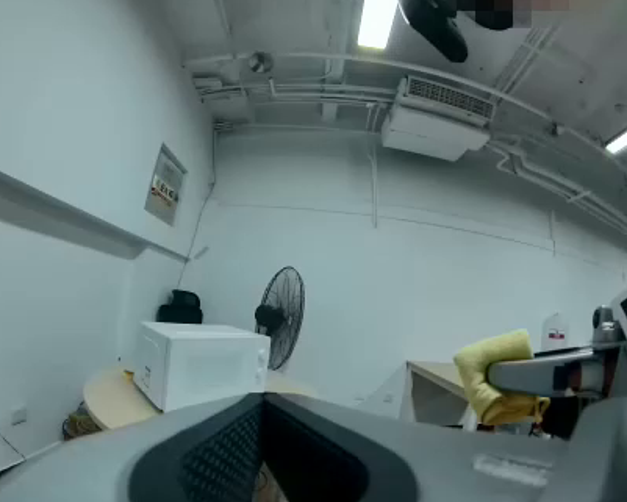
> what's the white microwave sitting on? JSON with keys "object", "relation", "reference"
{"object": "white microwave", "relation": "on", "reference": "light wood-coloured table"}
> distance camera the spot at pixel 366,240
(in m) Number only.
2.42
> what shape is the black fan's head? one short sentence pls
The fan's head is round.
> What is the distance between the camera and the microwave at 204,360? (in m) Number only.
0.65
> Tell me whether the spot at pixel 269,186 is closer to the camera than the spot at pixel 130,238. True or false?
False
> How far away does the spot at pixel 446,252 sit from the point where this was shot? (in m) Number only.
2.49
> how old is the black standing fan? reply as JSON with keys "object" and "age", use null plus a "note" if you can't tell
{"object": "black standing fan", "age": null, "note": "can't tell the fan's age from a photo"}
